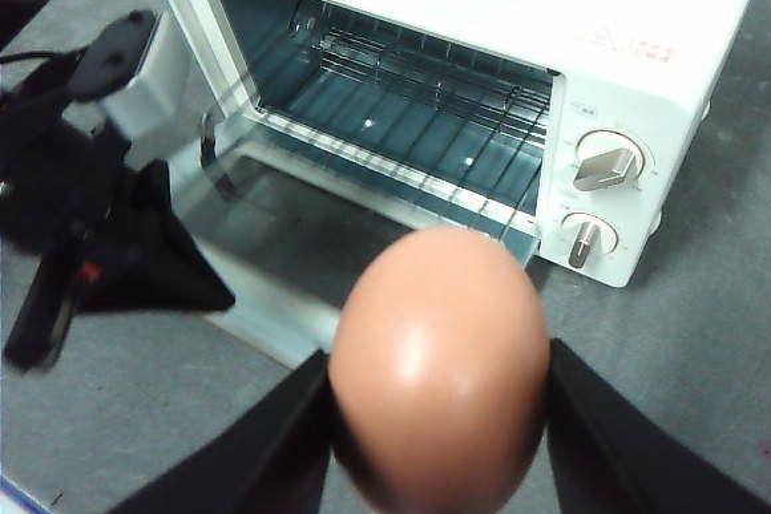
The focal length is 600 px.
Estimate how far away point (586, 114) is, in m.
0.31
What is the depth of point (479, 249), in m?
0.11
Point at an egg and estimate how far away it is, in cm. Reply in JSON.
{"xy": [439, 367], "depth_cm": 9.3}
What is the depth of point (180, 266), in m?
0.33
